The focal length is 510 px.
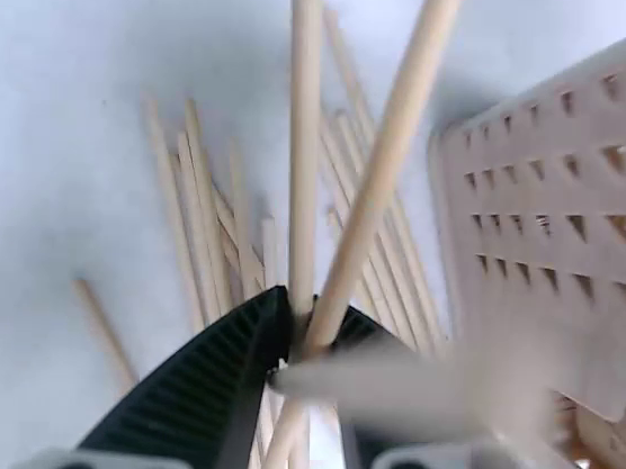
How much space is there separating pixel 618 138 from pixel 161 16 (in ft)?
0.587

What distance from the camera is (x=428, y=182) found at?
23.0 cm

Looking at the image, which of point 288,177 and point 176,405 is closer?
point 176,405

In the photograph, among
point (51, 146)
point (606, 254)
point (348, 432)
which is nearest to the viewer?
point (348, 432)

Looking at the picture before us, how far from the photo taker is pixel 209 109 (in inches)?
8.60

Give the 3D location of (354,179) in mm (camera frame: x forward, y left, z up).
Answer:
(226, -18, 24)

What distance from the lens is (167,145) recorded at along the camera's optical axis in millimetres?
217

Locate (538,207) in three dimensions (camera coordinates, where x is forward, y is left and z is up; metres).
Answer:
(0.153, -0.067, 0.008)

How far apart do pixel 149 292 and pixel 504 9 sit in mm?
200

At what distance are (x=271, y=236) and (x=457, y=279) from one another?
83mm

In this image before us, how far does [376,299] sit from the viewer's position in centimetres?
22.8

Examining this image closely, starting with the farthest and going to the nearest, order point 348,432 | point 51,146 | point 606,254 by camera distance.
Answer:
point 51,146, point 606,254, point 348,432

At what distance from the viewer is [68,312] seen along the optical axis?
21.5cm

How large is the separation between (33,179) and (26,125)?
0.073 ft

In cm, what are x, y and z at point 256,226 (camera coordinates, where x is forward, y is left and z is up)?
(22.2, 2.5, 0.3)

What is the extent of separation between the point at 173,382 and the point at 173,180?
134mm

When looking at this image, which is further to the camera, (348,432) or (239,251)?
(239,251)

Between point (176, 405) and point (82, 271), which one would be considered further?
point (82, 271)

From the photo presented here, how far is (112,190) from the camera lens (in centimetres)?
21.5

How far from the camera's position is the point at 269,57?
0.220m

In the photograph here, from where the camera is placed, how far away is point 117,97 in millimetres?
214

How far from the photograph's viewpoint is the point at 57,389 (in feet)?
0.708
